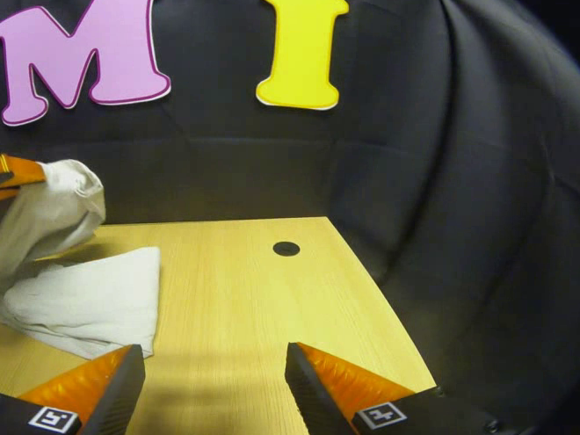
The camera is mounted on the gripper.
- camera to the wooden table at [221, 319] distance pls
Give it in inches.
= 14.7
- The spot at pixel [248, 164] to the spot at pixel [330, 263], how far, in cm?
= 27.1
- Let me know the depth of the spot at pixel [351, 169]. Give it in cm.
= 61.2
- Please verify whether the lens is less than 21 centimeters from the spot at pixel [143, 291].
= No.
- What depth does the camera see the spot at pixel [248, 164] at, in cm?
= 55.4
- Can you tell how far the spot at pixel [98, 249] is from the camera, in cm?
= 48.8
